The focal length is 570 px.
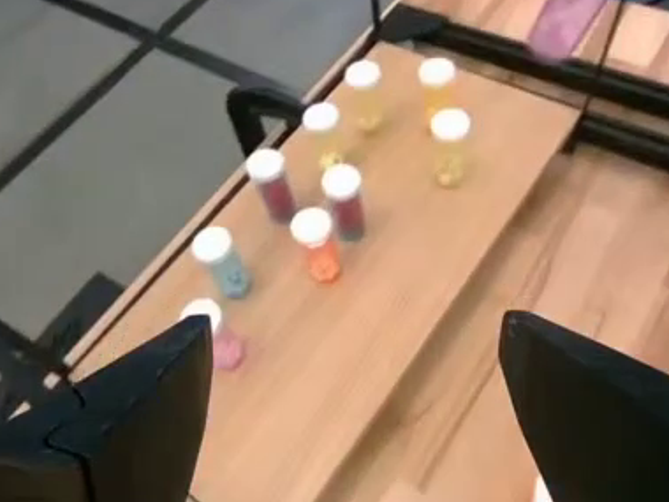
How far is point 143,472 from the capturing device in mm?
72

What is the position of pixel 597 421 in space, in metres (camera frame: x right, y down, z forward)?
(0.035, 0.023, 0.079)

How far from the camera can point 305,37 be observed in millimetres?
1910

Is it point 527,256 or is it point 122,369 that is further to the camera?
point 527,256

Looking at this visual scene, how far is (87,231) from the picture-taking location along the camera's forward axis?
1610 mm

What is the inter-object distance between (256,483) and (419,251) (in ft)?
0.636

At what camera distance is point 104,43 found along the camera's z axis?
6.801 ft

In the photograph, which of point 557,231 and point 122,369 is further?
point 557,231

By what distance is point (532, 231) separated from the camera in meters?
0.468

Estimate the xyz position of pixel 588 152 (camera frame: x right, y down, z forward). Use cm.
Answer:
(21.9, -8.5, 50.2)

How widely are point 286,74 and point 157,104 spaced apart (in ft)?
1.434

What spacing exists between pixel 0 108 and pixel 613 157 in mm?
2108

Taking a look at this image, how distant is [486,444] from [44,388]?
277mm

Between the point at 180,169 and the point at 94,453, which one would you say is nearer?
the point at 94,453

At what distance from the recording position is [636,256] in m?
0.445

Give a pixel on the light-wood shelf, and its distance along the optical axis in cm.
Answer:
(439,272), 41.0 cm

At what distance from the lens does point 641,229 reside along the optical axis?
17.96 inches

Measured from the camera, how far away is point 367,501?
0.378 m
